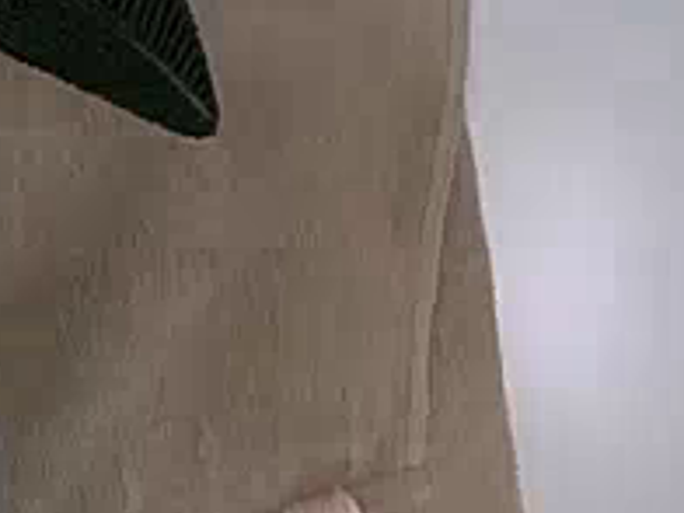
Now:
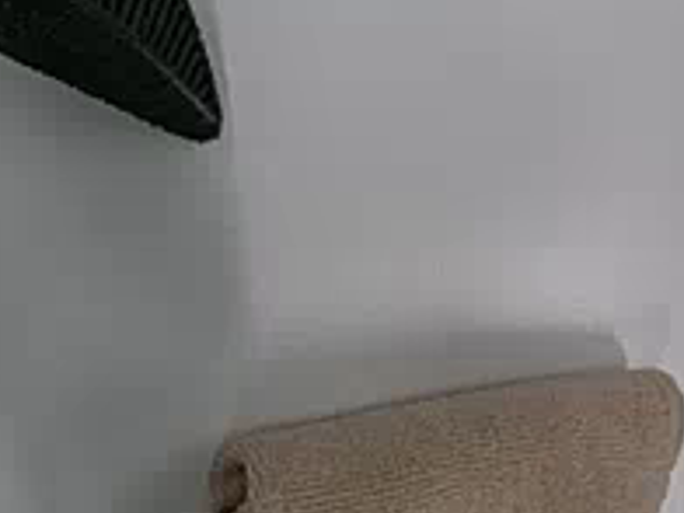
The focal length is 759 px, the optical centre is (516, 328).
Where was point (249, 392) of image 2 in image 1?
out of view
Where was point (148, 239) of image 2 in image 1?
out of view
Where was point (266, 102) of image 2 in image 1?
out of view
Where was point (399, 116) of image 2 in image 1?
out of view
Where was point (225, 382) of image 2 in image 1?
out of view
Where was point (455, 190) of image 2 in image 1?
out of view
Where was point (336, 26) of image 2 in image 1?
out of view
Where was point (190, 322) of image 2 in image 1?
out of view
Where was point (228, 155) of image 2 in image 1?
out of view
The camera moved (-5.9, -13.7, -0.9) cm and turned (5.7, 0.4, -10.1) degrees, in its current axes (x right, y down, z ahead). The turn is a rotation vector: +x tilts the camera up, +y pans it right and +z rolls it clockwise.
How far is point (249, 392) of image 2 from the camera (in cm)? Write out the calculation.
Same point in image 1: out of view, so can't triangulate
Depth ≈ 20.9 cm
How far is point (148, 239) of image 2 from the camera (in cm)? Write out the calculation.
Same point in image 1: out of view, so can't triangulate
Depth ≈ 17.9 cm
